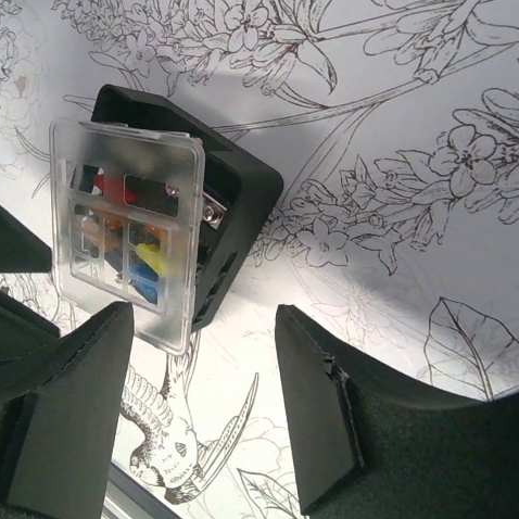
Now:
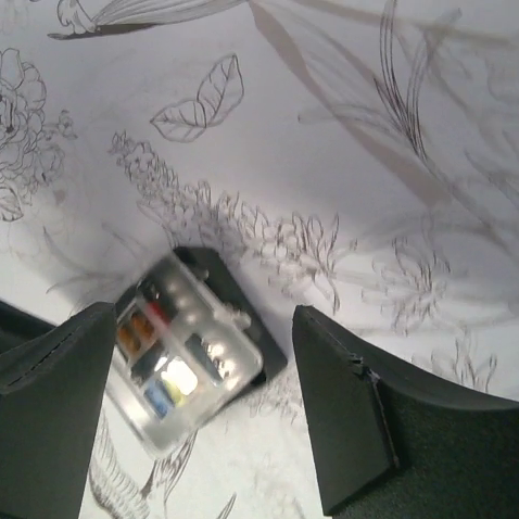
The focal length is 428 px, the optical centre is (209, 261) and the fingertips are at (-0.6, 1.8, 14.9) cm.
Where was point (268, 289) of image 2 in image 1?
[244, 92]
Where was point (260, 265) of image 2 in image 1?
[230, 65]
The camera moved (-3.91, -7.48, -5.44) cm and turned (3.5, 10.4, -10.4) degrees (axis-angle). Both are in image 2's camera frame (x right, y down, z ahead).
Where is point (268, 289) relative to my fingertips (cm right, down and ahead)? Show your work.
In image 1: (244, 92)
Lens distortion: small
With the camera's turn undone = (244, 92) rotated by (-3.5, -10.4, 10.4) degrees = (194, 124)
Parallax in y = 124 - 289 = -165 px
Pixels from centre = 124 - 261 = -137 px
Depth = (focal length * move down - pixels from centre * move ahead) / parallax = (428 * (-7.48) - (-137) * (-5.44)) / (-165) = (-3201.44 - 745.28) / (-165) = -3946.72 / (-165) = 23.9 cm
Right of the camera = (x - centre x) * depth / focal length = (268 - 209) * 23.9 / 428 = 3.3 cm
Down from the camera = (y - centre y) * depth / focal length = (289 - 261) * 23.9 / 428 = 1.6 cm
Offset = (right, down, depth) - fingertips = (3.3, 1.6, 23.9) - (-0.6, 1.8, 14.9) = (3.9, -0.2, 9.0) cm
Would the fingertips close on that exact spot? no
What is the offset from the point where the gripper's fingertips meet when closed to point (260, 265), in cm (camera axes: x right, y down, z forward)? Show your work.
In image 1: (230, 65)
Lens distortion: small
With the camera's turn undone = (230, 65) rotated by (-3.5, -10.4, 10.4) degrees = (185, 96)
Parallax in y = 96 - 265 = -169 px
Pixels from centre = 96 - 261 = -165 px
Depth = (focal length * move down - pixels from centre * move ahead) / parallax = (428 * (-7.48) - (-165) * (-5.44)) / (-169) = (-3201.44 - 897.6) / (-169) = -4099.04 / (-169) = 24.3 cm
Right of the camera = (x - centre x) * depth / focal length = (260 - 209) * 24.3 / 428 = 2.9 cm
Down from the camera = (y - centre y) * depth / focal length = (265 - 261) * 24.3 / 428 = 0.2 cm
Offset = (right, down, depth) - fingertips = (2.9, 0.2, 24.3) - (-0.6, 1.8, 14.9) = (3.5, -1.6, 9.4) cm
Would the fingertips close on that exact spot? no
